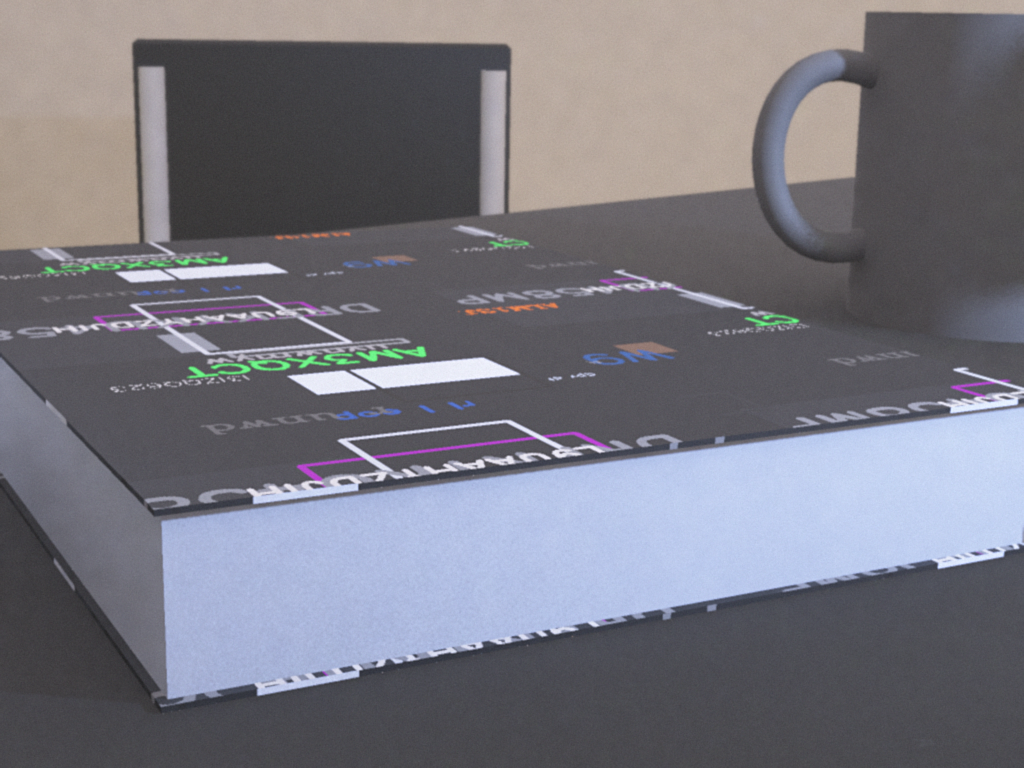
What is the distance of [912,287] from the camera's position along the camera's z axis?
1.602ft

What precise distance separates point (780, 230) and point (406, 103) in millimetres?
1363

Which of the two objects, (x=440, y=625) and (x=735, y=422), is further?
(x=735, y=422)

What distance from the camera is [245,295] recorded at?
0.369 metres

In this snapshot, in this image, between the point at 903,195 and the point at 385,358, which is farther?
the point at 903,195

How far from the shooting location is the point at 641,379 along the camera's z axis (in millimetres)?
292

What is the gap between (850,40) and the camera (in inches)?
127.23

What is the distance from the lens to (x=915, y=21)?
0.475m

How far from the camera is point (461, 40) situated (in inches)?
122.99

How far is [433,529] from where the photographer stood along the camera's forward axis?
23.6 centimetres

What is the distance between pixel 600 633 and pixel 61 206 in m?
2.996

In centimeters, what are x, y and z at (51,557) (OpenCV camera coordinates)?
(-8.0, 3.0, 27.9)

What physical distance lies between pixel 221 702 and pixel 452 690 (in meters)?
0.032

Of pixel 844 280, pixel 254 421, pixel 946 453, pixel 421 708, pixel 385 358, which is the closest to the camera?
pixel 421 708

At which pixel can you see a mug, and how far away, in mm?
[919, 172], 481 mm

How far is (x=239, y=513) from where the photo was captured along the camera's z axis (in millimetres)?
221

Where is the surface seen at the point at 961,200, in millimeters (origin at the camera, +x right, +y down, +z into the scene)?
(132, -54, 474)

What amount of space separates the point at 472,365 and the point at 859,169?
0.248 meters
